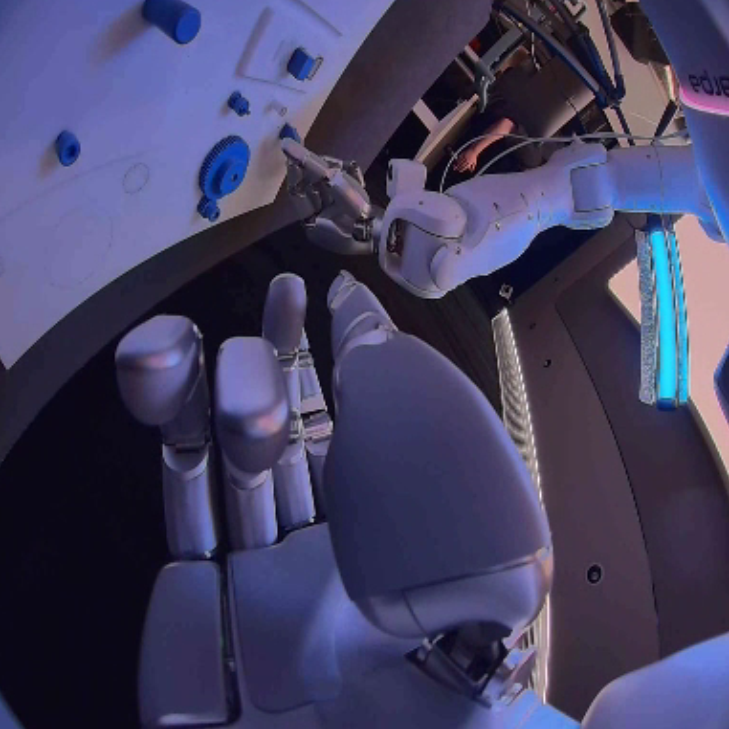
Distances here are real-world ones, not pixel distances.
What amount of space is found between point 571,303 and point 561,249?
689mm

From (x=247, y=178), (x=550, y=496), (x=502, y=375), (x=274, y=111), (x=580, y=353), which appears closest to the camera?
(x=274, y=111)

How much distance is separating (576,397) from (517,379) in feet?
1.776

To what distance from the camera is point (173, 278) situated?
0.274 meters

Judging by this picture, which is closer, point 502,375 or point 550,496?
point 550,496

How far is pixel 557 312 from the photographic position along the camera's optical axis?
74.62 inches

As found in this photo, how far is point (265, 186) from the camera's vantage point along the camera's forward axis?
321mm

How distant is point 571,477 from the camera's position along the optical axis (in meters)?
1.113

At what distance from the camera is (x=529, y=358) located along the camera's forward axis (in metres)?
1.884

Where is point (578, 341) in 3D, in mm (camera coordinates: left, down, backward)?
(-1613, -144, -1553)

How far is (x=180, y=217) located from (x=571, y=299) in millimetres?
2616

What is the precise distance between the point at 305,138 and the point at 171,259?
230mm

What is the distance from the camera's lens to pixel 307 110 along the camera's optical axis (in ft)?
0.854

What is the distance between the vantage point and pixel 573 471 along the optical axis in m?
1.119

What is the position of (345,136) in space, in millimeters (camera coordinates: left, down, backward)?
(34, -345, -416)

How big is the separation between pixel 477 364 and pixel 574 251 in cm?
168.4

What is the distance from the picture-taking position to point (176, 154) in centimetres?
15.3

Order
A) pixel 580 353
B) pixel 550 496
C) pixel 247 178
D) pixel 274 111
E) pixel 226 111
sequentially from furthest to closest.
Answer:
pixel 580 353 → pixel 550 496 → pixel 247 178 → pixel 274 111 → pixel 226 111

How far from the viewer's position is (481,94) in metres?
0.987

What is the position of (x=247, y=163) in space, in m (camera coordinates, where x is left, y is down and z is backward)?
(0.123, -0.172, -0.227)

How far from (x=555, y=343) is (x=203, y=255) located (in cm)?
226.1

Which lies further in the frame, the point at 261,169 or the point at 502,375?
the point at 502,375

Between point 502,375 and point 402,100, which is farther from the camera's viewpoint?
point 502,375
